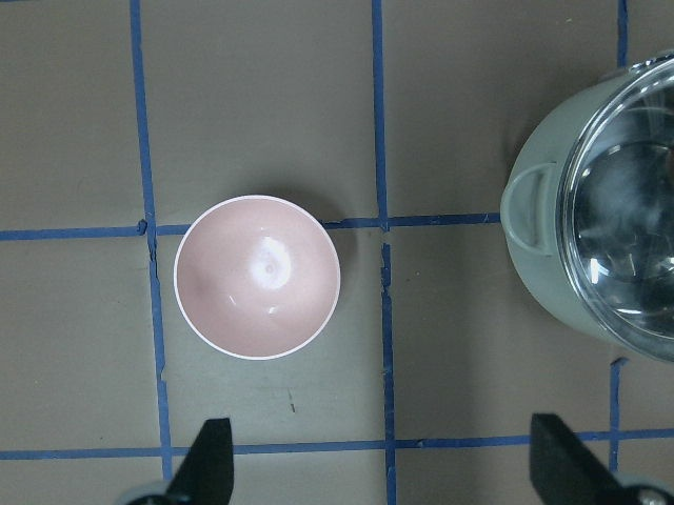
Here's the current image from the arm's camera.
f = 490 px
Q: With depth held fixed, what translation aligns the gripper with the lid in centimetres? No need to be exact. Reply in plain English.
A: 24 cm to the right and 8 cm up, then it's aligned.
Q: Determine if the end effector, advanced 70 cm along its pointing direction, would still be short of the lid. Write 1 for yes and 0 for no.
A: 0
